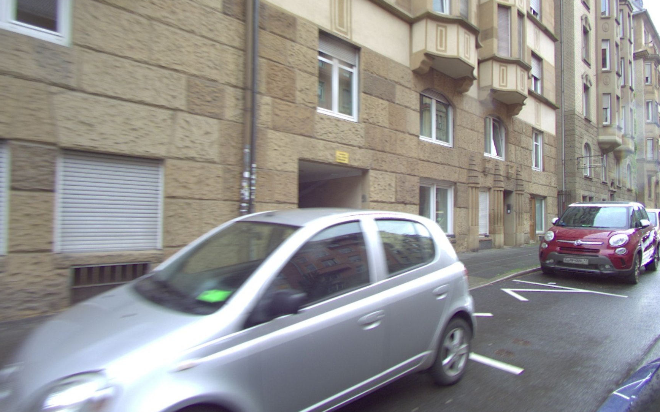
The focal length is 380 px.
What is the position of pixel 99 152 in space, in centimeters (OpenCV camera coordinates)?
(-336, -75, 543)

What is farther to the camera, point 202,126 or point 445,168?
point 445,168

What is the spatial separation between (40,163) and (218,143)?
8.44 ft

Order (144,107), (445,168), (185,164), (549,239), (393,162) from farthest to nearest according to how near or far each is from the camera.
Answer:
1. (445,168)
2. (393,162)
3. (549,239)
4. (185,164)
5. (144,107)

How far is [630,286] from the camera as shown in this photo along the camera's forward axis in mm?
7303

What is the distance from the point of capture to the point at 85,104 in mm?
5199

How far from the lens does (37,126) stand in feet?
15.9

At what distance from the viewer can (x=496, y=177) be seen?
45.0 feet

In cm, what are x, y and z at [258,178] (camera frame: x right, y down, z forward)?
(-135, -51, 709)

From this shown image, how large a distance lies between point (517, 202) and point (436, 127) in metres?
5.07

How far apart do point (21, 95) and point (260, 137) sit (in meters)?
3.57

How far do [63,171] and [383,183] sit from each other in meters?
6.67

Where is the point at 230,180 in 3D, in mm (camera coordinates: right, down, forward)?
(-1779, -443, 6689)

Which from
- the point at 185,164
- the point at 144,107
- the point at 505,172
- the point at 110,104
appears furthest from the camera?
the point at 505,172

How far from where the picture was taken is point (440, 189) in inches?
492

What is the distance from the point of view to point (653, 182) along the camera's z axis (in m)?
35.6

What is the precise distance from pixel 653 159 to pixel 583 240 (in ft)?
116

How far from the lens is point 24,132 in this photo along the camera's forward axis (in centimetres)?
479

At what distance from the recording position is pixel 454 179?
11774 millimetres

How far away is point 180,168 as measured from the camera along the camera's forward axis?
20.1ft

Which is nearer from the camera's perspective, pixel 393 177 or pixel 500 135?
pixel 393 177

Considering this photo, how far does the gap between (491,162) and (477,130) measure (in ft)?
4.11

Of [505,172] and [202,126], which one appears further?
[505,172]
